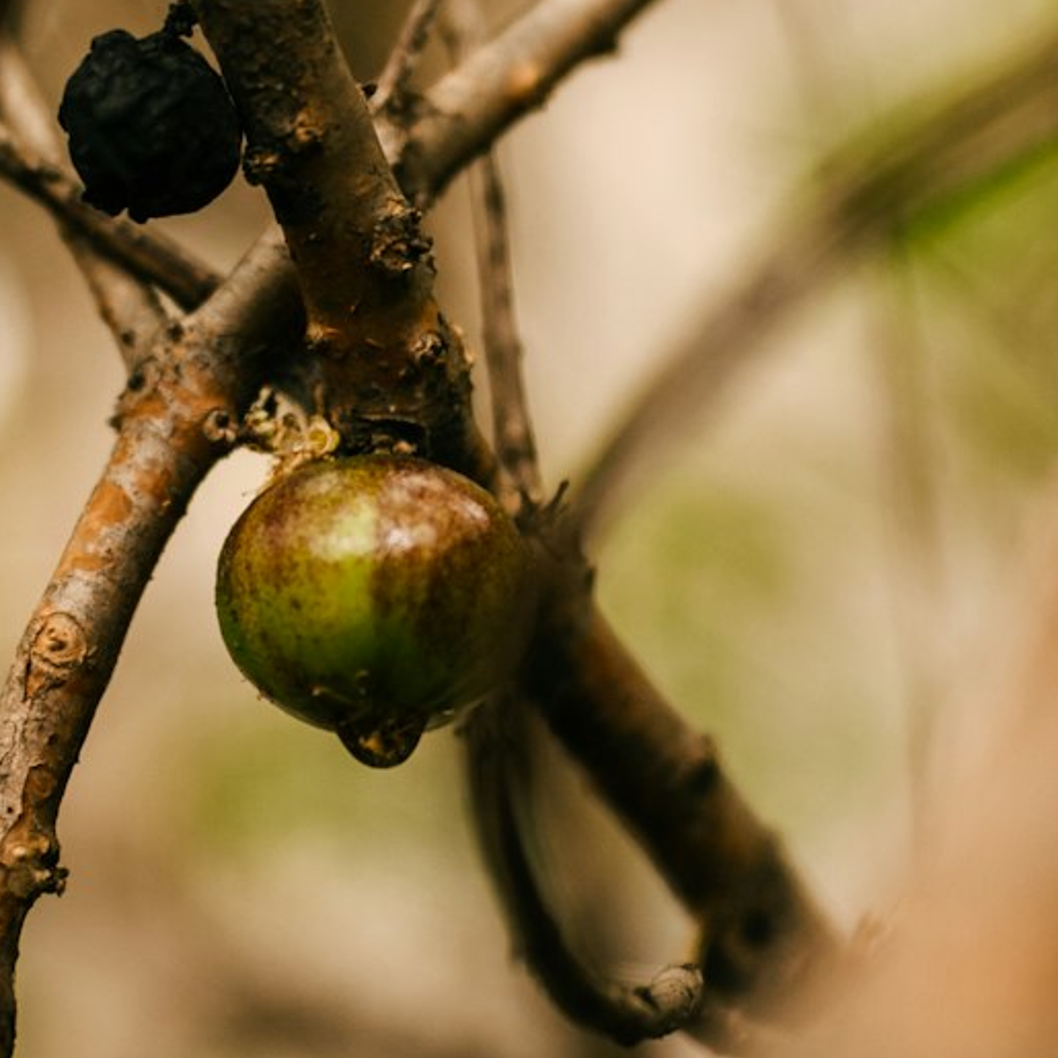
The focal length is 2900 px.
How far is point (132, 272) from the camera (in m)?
0.252
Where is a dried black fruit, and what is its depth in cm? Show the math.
Pixel: (150, 122)
Opposite edges: (126, 29), (167, 212)
Size in pixels = sqrt((167 - 126)^2 + (212 - 29)^2) = 188 px
Physical size ≈ 1.5 cm
Depth = focal length * physical size / size in pixels = 2900 * 1.5 / 188 = 23.1 cm
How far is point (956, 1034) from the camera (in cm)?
13.9
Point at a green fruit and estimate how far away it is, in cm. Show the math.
Pixel: (372, 596)
Opposite edges: (222, 565), (522, 627)
Size in pixels = sqrt((522 - 222)^2 + (627 - 565)^2) = 306 px
Physical size ≈ 2.5 cm
Depth = focal length * physical size / size in pixels = 2900 * 2.5 / 306 = 23.7 cm
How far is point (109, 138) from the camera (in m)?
0.238
